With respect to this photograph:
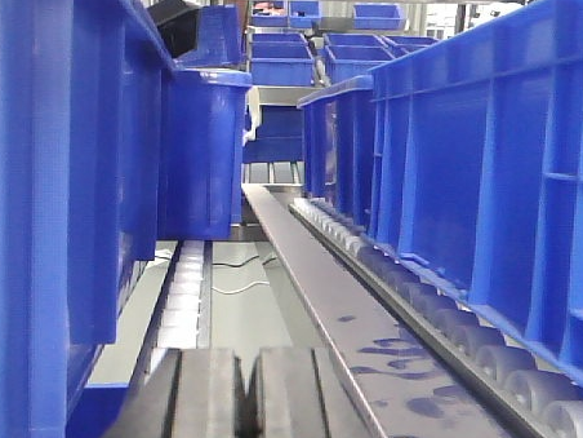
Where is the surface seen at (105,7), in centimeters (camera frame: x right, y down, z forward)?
(-7.7, -8.7, 25.7)

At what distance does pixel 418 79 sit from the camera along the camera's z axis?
48.3 cm

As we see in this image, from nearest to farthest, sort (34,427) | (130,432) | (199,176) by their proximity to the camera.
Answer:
(130,432)
(34,427)
(199,176)

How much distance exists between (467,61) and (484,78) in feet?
0.087

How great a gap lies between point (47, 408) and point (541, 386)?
20.5 cm

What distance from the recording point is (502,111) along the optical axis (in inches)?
13.67

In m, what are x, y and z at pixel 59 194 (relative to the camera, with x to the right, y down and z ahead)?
(-0.073, -0.008, 0.196)

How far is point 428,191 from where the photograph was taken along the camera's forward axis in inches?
18.81

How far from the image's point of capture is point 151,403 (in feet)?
0.297

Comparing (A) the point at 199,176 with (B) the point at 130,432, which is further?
(A) the point at 199,176

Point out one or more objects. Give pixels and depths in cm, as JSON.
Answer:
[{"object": "roller track", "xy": [455, 339], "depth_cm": 36.1}, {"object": "blue bin", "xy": [533, 158], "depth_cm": 31.8}]

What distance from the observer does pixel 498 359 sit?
12.72 inches

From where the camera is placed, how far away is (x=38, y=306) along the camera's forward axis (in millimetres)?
198

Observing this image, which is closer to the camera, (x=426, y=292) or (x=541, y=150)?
(x=541, y=150)

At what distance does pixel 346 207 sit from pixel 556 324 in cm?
38.9

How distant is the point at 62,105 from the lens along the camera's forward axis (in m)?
0.195

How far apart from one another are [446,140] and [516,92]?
4.56 inches

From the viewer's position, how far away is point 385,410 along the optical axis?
26.3 cm
